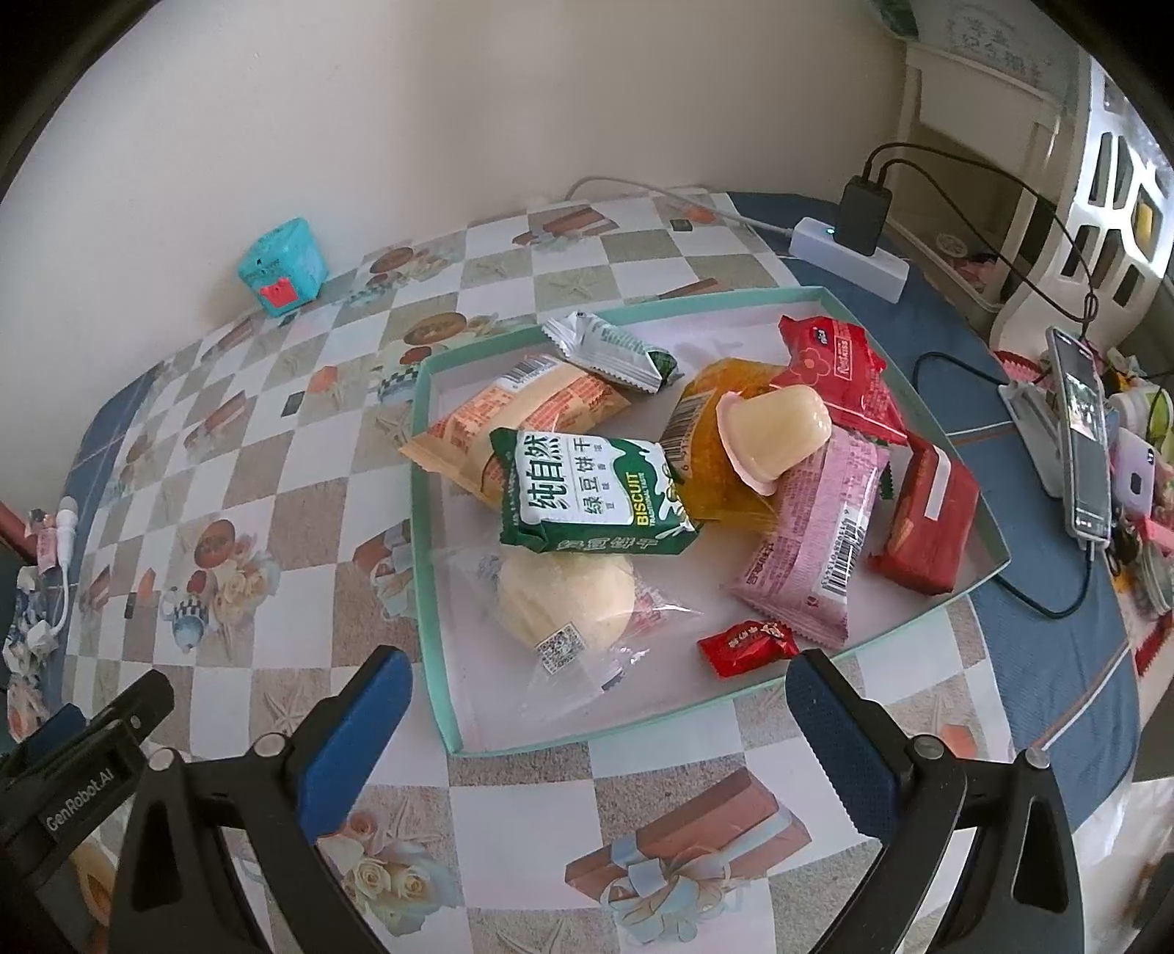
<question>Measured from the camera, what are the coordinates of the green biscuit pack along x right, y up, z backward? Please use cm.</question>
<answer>[-0.6, 0.9, -15.8]</answer>
